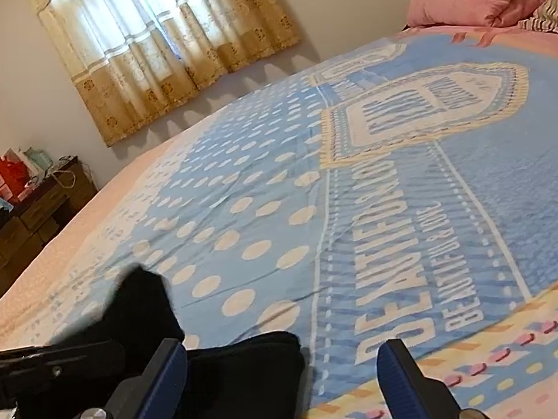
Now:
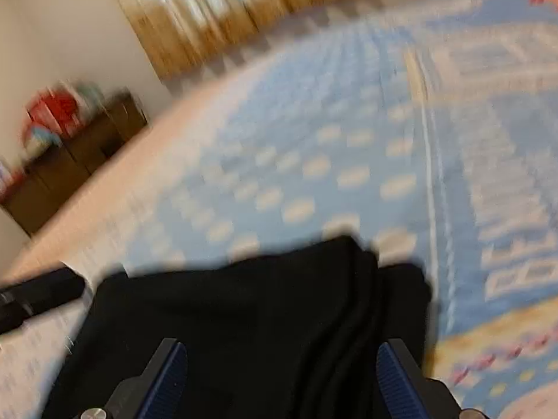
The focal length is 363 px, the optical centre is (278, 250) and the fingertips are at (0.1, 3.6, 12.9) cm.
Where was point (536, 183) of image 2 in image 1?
[420, 240]
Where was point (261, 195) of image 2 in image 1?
[177, 270]
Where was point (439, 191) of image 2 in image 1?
[326, 259]
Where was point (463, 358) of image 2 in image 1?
out of view
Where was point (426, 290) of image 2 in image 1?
[301, 361]
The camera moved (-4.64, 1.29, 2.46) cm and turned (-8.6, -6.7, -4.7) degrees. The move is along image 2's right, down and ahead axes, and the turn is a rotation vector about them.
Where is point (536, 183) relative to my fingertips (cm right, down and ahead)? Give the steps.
Match in image 1: (420, 240)
Lens distortion: too large to triangulate
Depth by eye ≈ 19.2 cm
Right of the camera ≈ 17.1 cm
Down from the camera ≈ -4.5 cm
Offset = (right, down, depth) - fingertips = (17.1, -4.5, 19.2) - (0.1, 3.6, 12.9) = (17.0, -8.1, 6.3) cm
Between the fingers? no
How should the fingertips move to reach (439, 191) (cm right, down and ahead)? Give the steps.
Match in image 1: (326, 259)
Lens distortion: too large to triangulate
Depth by eye ≈ 24.2 cm
Right of the camera ≈ 11.6 cm
Down from the camera ≈ -4.3 cm
Offset = (right, down, depth) - fingertips = (11.6, -4.3, 24.2) - (0.1, 3.6, 12.9) = (11.5, -7.9, 11.3) cm
Between the fingers? no
